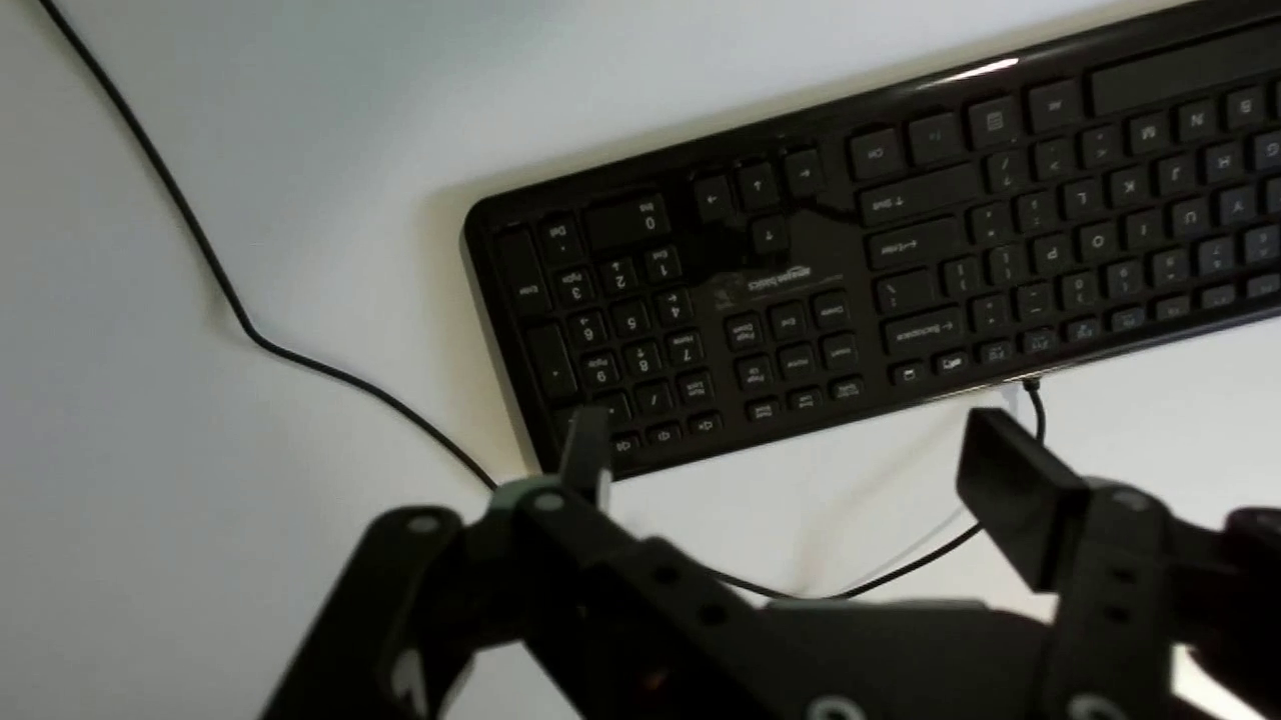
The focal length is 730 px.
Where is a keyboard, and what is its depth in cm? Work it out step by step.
Location: (994, 223)
Opposite edges: (865, 94), (944, 395)
Span in the image = √((944 − 865)² + (395 − 94)²) = 311 px
Physical span ≈ 13.3 cm
Distance from the camera = focal length × physical span / span in the image = 730 × 13.3 / 311 = 31.2 cm
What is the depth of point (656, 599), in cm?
8.7
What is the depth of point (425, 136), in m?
0.301
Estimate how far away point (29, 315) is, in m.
0.323
